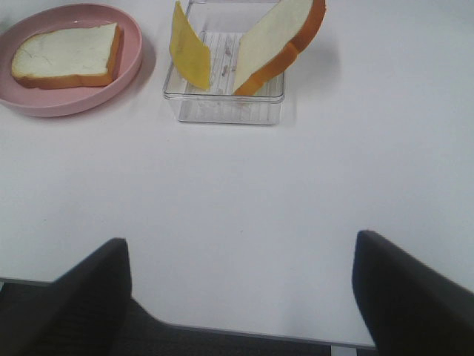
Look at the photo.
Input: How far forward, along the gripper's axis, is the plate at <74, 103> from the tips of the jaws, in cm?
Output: 32.9
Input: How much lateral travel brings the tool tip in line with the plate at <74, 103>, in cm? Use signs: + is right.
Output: -18.1
